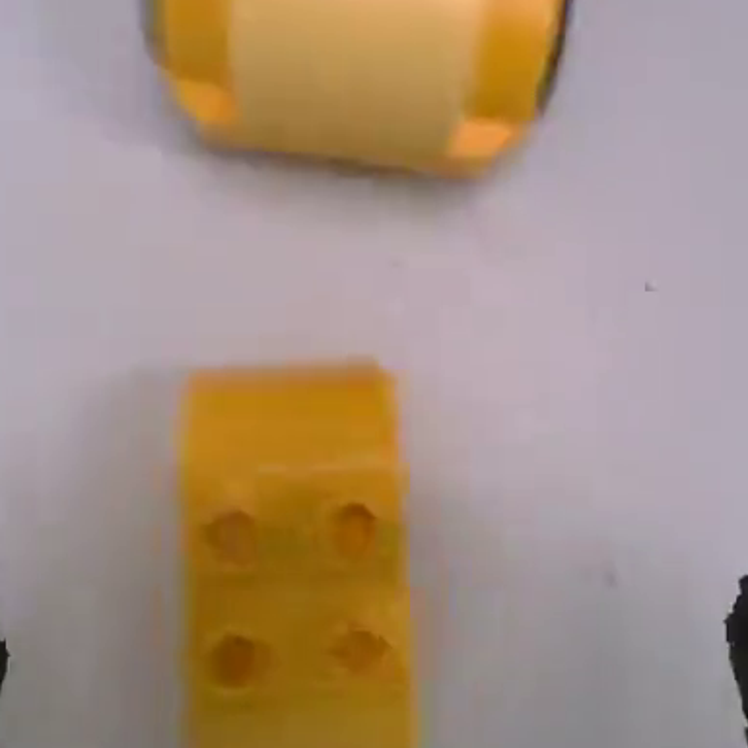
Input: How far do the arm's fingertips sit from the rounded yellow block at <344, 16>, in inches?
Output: 3.0 inches.
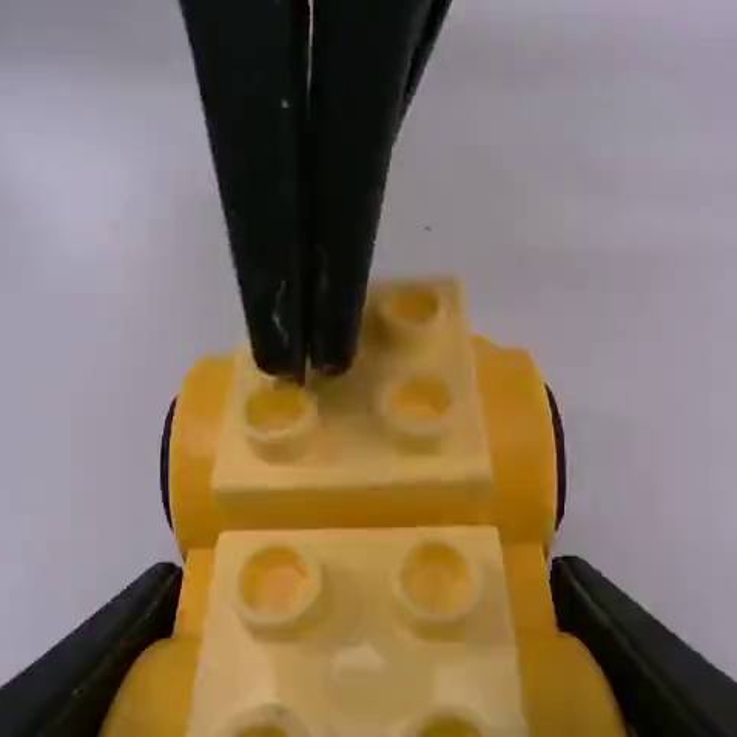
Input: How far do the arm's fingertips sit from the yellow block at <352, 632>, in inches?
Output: 1.3 inches.
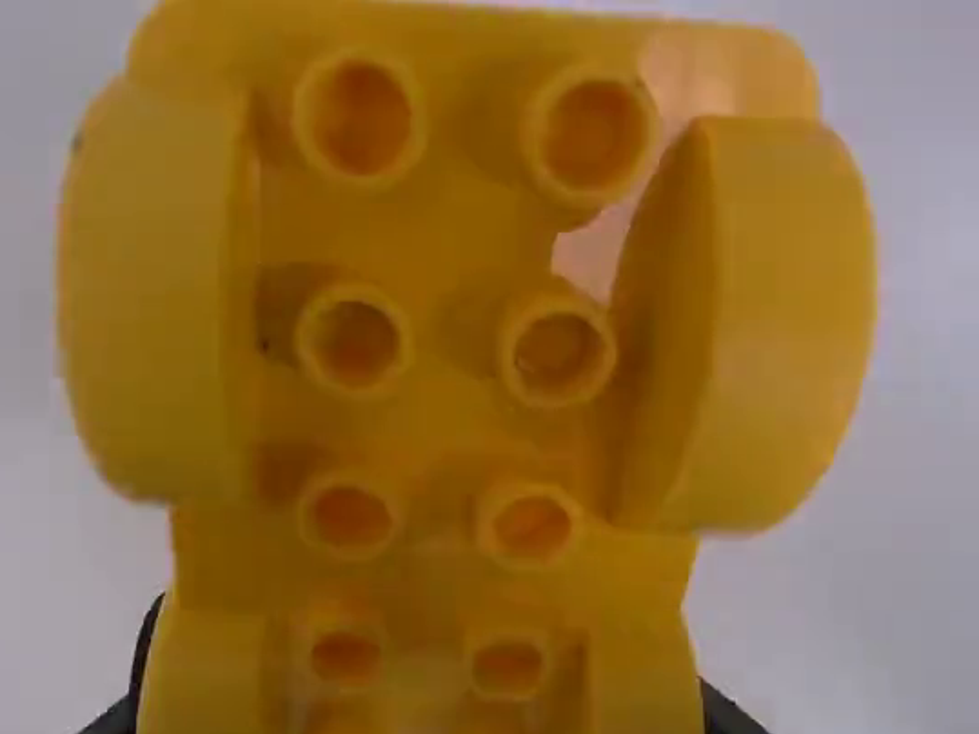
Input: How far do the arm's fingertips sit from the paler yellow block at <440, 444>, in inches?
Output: 1.8 inches.
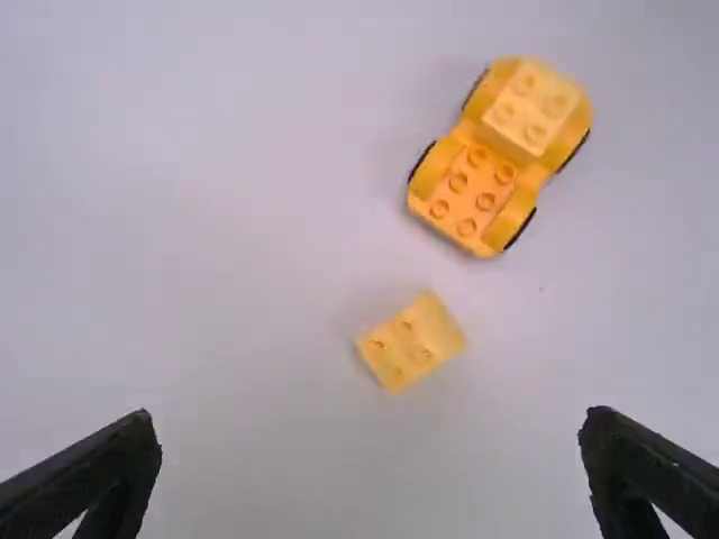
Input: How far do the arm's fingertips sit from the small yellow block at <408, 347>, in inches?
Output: 4.5 inches.
